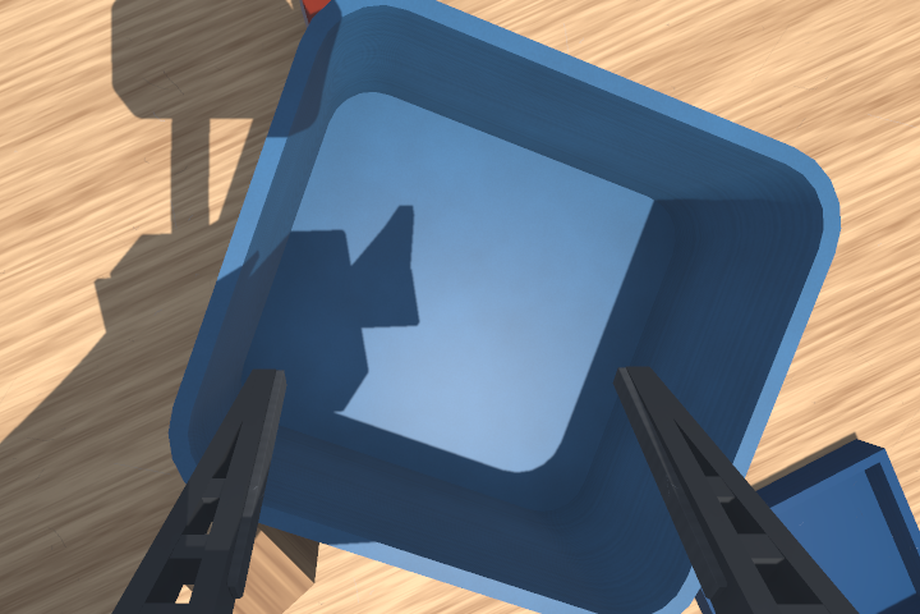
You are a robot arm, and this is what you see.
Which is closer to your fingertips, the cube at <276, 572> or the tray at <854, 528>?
Should be the cube.
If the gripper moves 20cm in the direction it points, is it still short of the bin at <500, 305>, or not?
no
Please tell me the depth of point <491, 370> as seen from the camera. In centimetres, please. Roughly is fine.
I'd say 26cm.
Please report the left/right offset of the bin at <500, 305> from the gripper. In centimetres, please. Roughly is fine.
4cm right, more or less.
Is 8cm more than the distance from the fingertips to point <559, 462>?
no
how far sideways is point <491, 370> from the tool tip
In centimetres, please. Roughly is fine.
My estimate is 4cm right.
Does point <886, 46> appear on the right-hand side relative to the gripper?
yes
